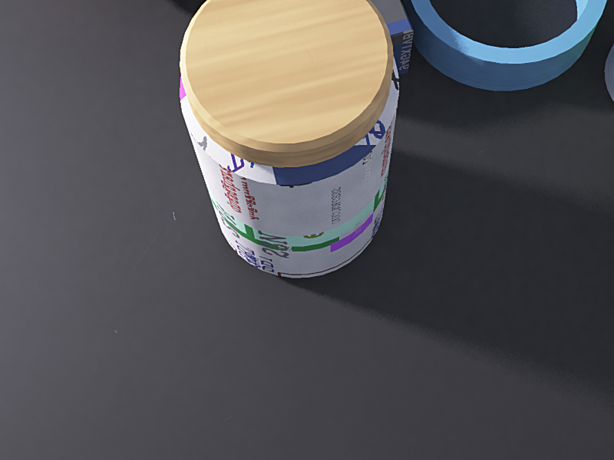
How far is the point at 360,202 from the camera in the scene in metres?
0.328

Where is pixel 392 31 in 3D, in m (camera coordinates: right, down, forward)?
(0.037, -0.086, 0.389)

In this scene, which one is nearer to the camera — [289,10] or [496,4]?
[289,10]

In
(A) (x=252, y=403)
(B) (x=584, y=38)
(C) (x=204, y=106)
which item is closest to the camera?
(C) (x=204, y=106)

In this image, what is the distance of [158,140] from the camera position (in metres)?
0.414

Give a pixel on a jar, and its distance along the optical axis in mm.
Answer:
(292, 126), 275 mm

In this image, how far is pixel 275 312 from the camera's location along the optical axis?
0.383 meters

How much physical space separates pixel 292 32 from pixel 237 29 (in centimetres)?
1.8

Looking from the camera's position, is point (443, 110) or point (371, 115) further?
point (443, 110)

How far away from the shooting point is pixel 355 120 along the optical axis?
276 mm

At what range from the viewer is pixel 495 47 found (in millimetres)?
399

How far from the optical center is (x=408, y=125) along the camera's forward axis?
1.355ft

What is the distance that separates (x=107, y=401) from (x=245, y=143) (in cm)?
15.1

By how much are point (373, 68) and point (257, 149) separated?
45mm

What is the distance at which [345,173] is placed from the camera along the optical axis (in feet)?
0.966

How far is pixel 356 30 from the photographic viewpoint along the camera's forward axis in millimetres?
287

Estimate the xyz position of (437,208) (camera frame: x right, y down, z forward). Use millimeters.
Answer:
(58, -10, 398)

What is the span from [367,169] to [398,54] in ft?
0.386
